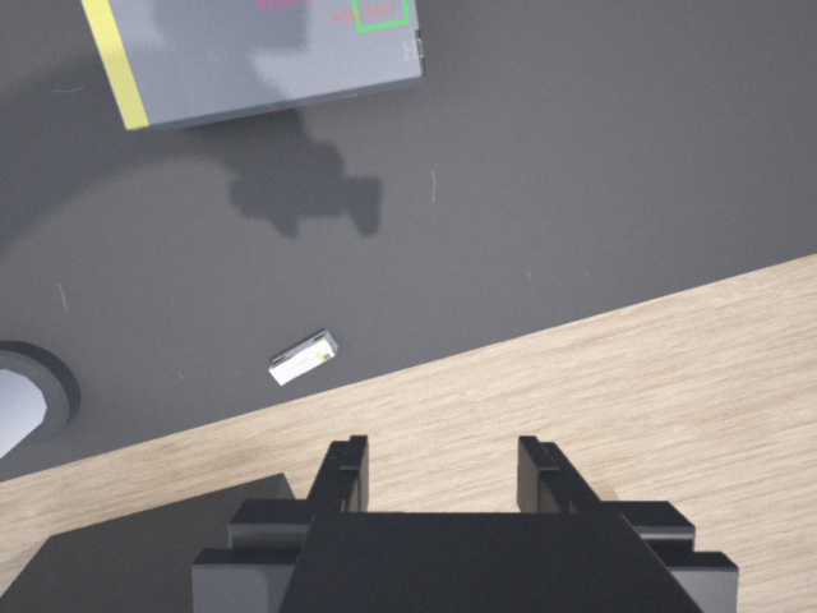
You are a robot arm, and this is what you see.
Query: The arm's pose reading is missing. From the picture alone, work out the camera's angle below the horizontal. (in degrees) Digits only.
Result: 70
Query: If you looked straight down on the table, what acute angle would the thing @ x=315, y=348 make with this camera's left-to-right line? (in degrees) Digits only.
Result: 30
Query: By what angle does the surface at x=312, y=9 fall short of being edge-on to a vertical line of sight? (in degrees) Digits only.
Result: 90
